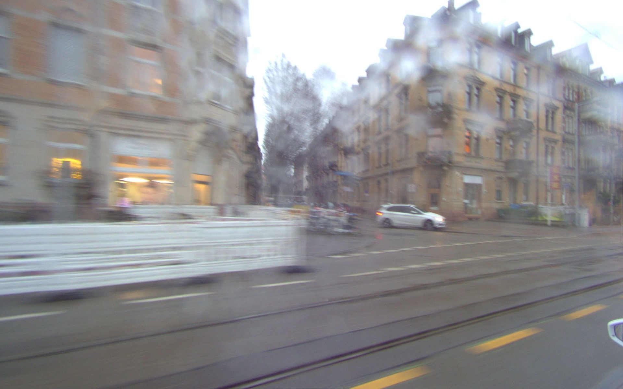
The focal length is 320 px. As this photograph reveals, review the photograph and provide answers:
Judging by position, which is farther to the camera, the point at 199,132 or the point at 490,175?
the point at 490,175

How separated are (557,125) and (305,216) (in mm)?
33262

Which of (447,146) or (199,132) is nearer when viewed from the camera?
(199,132)

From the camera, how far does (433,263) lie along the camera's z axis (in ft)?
26.7

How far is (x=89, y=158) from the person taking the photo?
1368 cm

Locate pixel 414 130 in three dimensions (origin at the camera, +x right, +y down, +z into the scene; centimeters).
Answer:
(844, -536, 2691)

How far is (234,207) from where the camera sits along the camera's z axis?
7989mm

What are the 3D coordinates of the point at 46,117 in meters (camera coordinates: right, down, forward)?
(-10.78, -3.09, 12.89)

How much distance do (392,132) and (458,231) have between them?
1473 centimetres

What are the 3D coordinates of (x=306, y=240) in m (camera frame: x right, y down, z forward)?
(-0.38, 2.20, 16.80)

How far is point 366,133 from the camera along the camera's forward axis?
1577 inches

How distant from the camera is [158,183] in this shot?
7029mm

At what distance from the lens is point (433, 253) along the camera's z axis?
9731 mm

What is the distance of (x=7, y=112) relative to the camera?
40.3ft

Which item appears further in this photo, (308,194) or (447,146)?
(447,146)

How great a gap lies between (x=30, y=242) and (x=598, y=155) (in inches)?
2150

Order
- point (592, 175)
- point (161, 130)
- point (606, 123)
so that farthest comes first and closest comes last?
point (606, 123), point (592, 175), point (161, 130)

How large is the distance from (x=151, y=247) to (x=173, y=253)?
35.7 inches

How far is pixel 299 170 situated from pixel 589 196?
1594 inches

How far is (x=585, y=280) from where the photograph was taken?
21.0 feet

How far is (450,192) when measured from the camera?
84.3ft

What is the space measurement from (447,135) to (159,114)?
21110 mm

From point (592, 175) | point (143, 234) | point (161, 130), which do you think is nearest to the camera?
point (143, 234)
